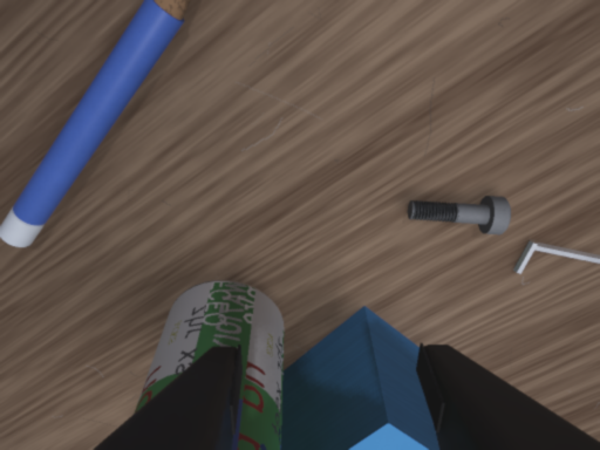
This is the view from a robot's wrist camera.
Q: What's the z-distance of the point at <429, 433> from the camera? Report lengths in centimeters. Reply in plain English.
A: 17.9cm.
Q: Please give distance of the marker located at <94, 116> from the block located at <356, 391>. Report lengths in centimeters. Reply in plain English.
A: Best guess: 14.0cm.
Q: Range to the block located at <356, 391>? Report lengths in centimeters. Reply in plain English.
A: I'd estimate 18.5cm.
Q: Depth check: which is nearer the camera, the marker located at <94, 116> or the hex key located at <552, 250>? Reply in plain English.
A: The marker is closer.
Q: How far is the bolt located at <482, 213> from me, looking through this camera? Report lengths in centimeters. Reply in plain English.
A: I'd estimate 18.2cm.
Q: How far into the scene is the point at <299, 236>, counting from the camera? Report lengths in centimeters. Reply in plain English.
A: The depth is 19.9cm.
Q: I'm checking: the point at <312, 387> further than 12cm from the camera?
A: Yes
